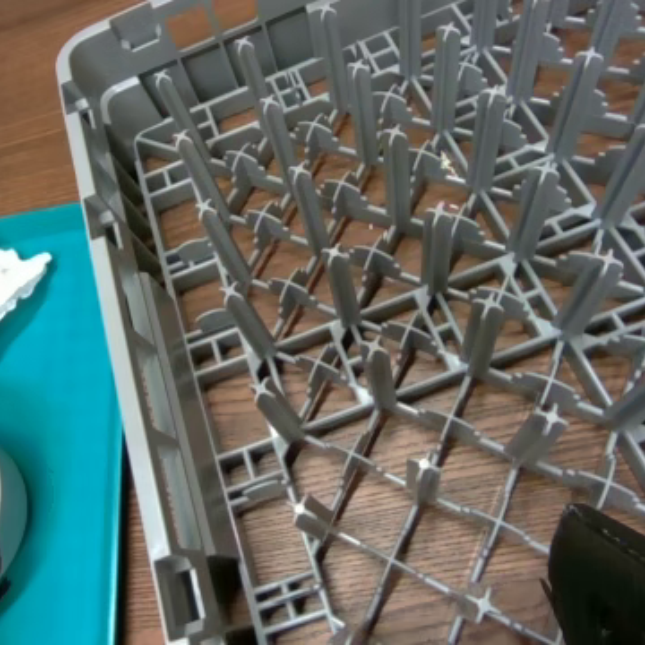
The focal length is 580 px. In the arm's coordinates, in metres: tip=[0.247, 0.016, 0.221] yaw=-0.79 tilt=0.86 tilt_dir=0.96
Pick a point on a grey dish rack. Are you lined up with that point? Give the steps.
Grey dish rack: pixel (509, 269)
Where the gripper would land if lowered vertically: (359, 561)
Gap right in the image ~ 0.094 m
Gap up in the image ~ 0.155 m
Image right, in the arm's axes = (cos(yaw), sin(yaw)) = (cos(-0.79), sin(-0.79)) = (0.704, -0.710)
Image up, in the arm's axes = (-sin(yaw), cos(yaw)) = (0.710, 0.704)
Move = gap right * image right + gap up * image up = 0.094 * (0.704, -0.710) + 0.155 * (0.710, 0.704) = (0.176, 0.042) m
New position = tip + move = (0.247, 0.016) + (0.176, 0.042) = (0.423, 0.058) m
Length of the move = sqrt(0.176**2 + 0.042**2) = 0.181 m
Lined up (within 0.02 m)? 0.181 >= 0.02, so no
